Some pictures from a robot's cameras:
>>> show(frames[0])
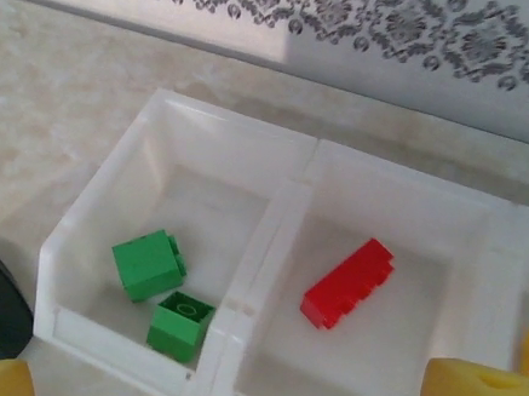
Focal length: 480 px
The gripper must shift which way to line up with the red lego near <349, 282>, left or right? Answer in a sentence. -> I'd say right.
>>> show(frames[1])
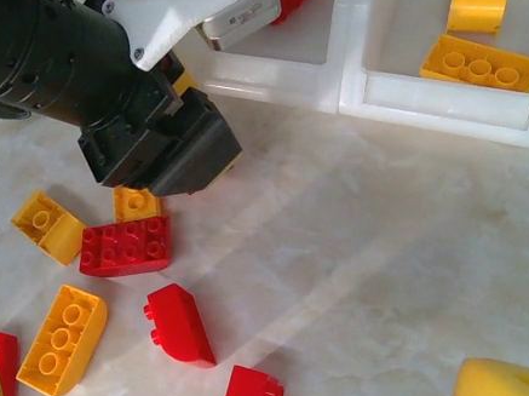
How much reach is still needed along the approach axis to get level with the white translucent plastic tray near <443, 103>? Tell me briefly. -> 20.1 cm or so.
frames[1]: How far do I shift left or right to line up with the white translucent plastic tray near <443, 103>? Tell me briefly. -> About 12.6 cm to the right.
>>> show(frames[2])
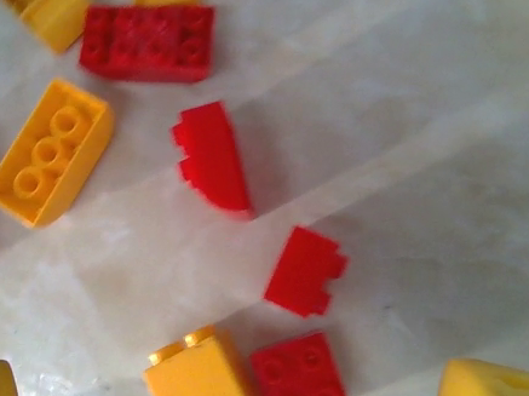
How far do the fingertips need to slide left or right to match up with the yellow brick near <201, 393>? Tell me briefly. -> For the yellow brick near <201, 393>: 0.9 cm to the left.
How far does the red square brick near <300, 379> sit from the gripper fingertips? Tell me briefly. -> My estimate: 10.1 cm.
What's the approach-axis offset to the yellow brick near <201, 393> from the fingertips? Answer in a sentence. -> I'd say 6.1 cm.
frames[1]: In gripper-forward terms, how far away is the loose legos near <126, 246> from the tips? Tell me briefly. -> Approx. 19.9 cm.
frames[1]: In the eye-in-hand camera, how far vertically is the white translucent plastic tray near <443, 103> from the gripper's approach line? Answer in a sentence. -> You need 0.6 cm up.
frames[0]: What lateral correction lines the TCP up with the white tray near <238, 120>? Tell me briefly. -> About 0.9 cm to the right, I think.
